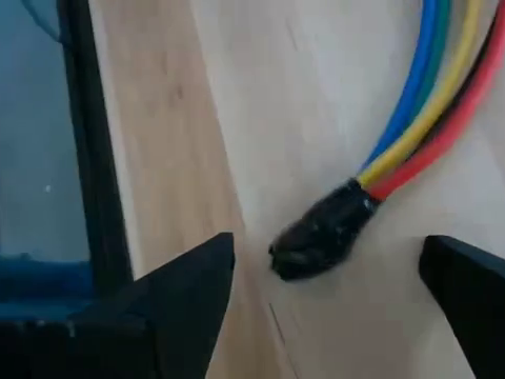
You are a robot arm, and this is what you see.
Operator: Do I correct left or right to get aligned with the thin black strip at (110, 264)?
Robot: Left
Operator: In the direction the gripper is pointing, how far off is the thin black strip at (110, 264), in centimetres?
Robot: About 1.7 centimetres
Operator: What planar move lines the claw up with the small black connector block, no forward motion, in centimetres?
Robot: Left 0.8 centimetres, then up 0.4 centimetres
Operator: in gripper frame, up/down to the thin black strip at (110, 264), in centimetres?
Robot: Down 1.7 centimetres
